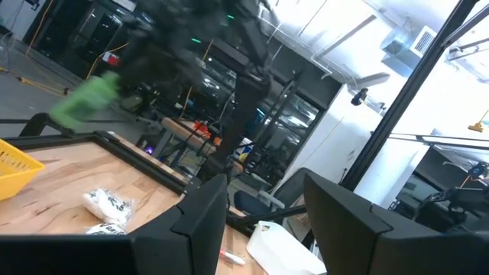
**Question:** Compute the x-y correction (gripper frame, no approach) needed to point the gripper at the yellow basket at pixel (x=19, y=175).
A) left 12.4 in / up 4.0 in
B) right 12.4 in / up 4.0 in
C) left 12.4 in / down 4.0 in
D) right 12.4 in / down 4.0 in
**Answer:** C

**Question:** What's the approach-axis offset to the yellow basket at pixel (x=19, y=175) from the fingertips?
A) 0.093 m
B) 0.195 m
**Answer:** B

